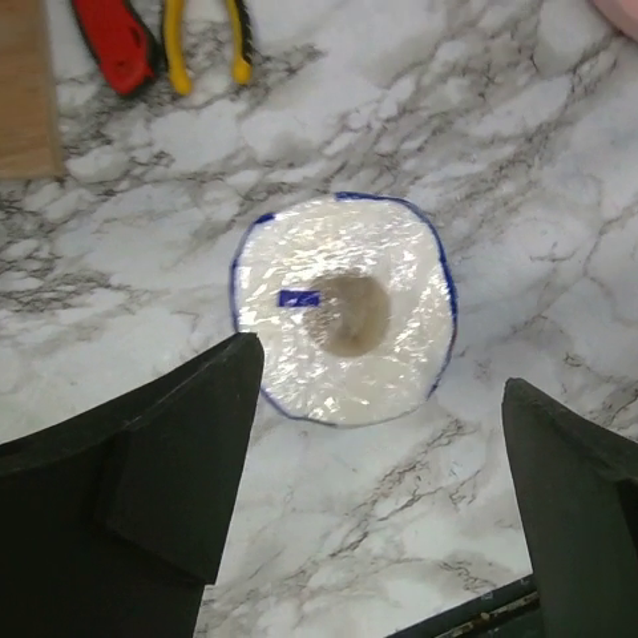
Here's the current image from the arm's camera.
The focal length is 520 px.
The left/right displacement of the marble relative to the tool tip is 6.2 inches right.
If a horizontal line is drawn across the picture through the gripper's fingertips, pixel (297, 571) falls below it.
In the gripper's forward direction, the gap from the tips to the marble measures 8.3 inches.
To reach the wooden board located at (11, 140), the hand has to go left.
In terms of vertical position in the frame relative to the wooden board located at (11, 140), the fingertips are further down.
